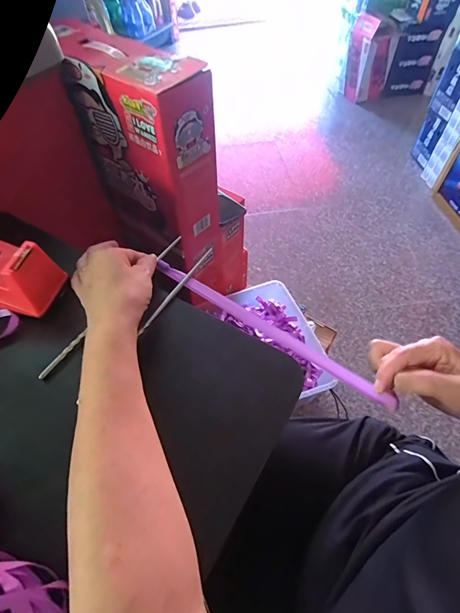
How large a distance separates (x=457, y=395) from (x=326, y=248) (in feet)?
4.214

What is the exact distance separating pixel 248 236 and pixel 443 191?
998 mm

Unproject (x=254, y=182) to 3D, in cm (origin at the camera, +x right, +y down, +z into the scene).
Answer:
(13.2, -68.1, 183.9)

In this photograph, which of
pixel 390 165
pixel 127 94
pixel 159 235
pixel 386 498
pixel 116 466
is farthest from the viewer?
pixel 390 165

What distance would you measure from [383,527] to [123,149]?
615 mm

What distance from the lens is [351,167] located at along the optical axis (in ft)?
6.272

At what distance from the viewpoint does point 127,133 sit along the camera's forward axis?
1.679 feet

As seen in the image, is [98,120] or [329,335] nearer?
[98,120]

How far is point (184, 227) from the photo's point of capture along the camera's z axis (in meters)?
0.610

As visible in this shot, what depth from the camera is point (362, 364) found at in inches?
46.11

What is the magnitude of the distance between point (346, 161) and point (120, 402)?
2082 mm

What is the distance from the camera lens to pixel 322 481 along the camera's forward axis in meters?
0.450

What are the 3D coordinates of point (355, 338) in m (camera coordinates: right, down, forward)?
(0.460, 0.118, 1.227)

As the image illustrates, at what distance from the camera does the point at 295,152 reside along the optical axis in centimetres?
202.8

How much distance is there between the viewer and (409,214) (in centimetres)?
163.6

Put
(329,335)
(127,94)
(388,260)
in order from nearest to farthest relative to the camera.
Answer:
(127,94) → (329,335) → (388,260)

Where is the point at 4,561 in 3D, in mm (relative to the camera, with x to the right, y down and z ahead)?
(-150, 170, 220)

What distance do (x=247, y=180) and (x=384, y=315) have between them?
3.464 ft

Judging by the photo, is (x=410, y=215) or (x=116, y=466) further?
(x=410, y=215)

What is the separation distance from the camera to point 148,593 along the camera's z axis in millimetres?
177

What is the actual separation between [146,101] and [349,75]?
8.379 feet

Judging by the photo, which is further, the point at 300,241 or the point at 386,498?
the point at 300,241

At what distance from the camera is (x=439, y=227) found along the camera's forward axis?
5.274ft
